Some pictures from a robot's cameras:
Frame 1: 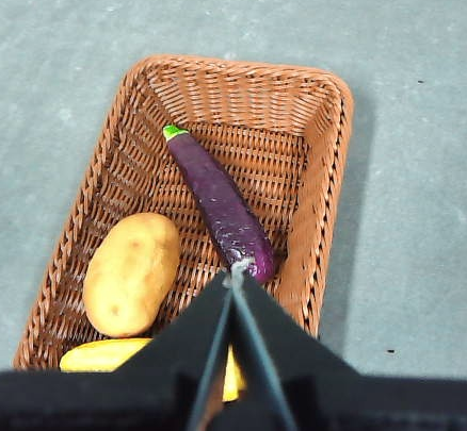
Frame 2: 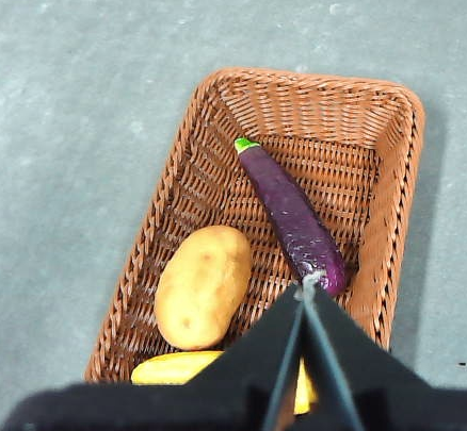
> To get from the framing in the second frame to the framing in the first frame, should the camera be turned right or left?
Right.
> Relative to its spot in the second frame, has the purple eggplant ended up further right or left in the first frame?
Left.
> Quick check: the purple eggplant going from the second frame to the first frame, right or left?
Left.
